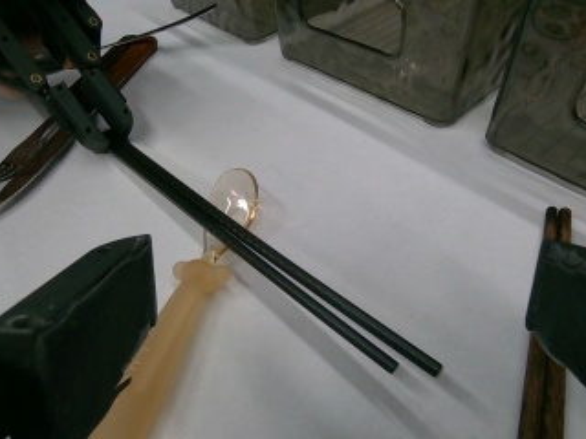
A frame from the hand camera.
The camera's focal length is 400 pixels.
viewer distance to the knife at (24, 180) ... 231 millimeters
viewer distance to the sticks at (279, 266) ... 171 millimeters
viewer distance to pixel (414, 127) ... 226 millimeters
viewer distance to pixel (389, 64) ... 224 millimeters
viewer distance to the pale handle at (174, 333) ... 150 millimeters
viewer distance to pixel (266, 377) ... 143 millimeters
